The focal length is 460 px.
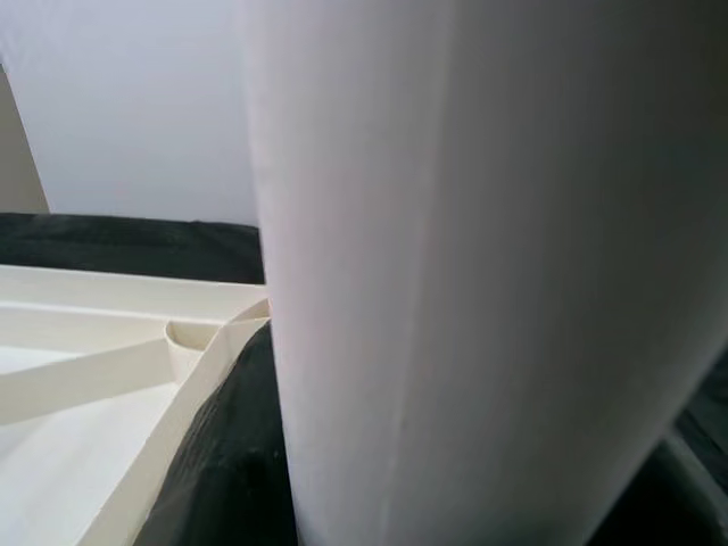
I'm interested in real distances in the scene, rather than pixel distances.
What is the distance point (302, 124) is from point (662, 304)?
0.142 ft

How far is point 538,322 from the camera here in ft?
0.161

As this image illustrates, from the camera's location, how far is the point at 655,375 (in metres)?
0.055

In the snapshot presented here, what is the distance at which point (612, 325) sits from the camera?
5.0 cm

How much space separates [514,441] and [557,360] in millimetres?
13

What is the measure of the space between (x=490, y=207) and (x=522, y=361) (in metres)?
0.018

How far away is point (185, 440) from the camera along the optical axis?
64mm

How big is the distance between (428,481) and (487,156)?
0.043m

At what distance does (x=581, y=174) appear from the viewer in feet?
0.139

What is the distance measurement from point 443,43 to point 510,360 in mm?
33

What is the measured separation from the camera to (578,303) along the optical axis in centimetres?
4.8

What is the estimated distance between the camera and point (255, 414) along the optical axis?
64 mm

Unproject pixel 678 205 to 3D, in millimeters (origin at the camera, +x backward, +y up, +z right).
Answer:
(-44, 6, 30)

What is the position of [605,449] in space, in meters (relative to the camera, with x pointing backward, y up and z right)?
(-0.060, -0.024, 0.032)

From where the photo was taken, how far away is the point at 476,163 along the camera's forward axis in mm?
43

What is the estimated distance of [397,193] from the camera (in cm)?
4.6

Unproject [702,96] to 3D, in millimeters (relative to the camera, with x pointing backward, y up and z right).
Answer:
(-40, 15, 30)

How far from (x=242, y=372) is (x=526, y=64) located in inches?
2.23
